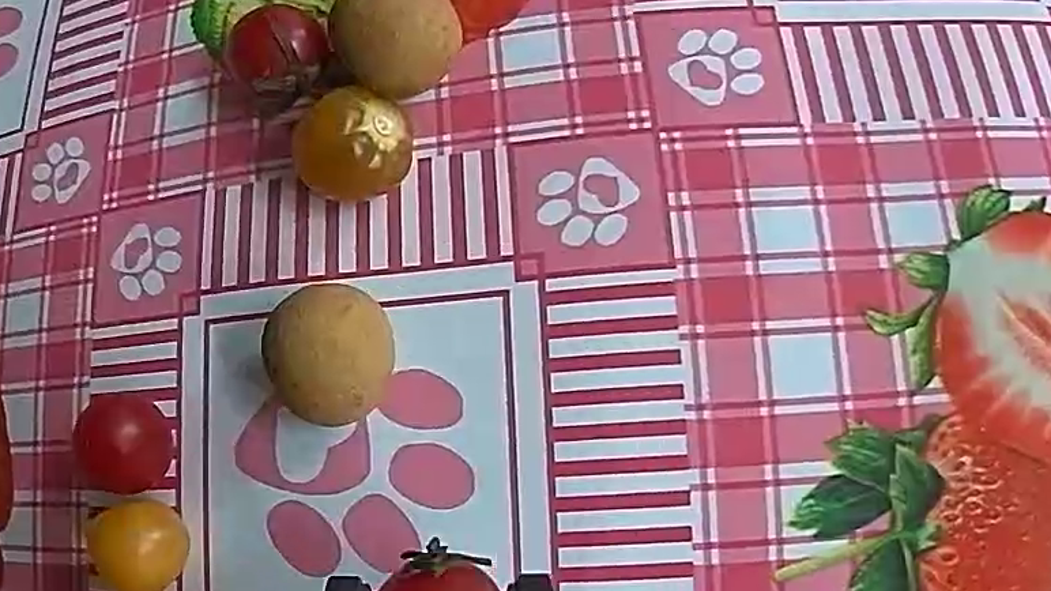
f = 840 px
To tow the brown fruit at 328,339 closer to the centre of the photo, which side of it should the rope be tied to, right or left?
Right.

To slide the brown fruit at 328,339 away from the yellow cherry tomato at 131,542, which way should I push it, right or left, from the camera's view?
Right.

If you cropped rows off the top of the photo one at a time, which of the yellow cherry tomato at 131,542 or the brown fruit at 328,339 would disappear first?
The brown fruit.

